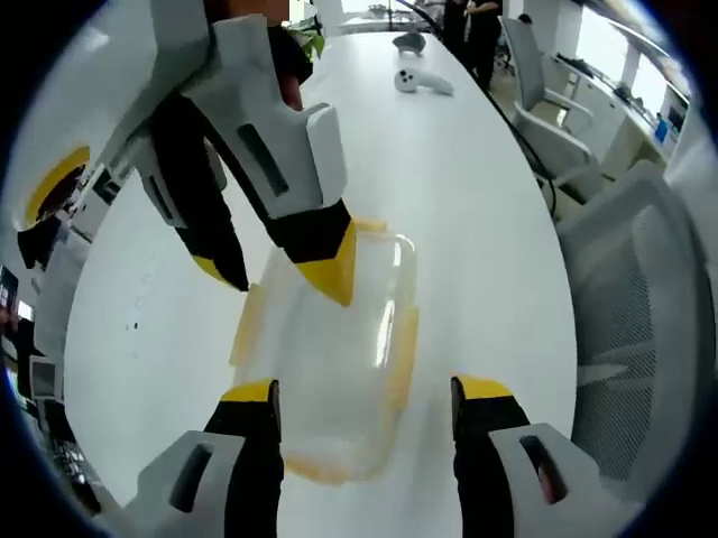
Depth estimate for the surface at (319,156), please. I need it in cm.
I'd estimate 6.1 cm.
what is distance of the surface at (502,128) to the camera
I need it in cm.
Close to 33.4 cm.
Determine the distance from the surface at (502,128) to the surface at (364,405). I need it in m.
It comes to 0.486 m.
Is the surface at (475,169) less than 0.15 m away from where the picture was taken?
no
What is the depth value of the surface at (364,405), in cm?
About 18.3 cm from the camera.
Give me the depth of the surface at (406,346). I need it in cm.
20.1 cm or so.
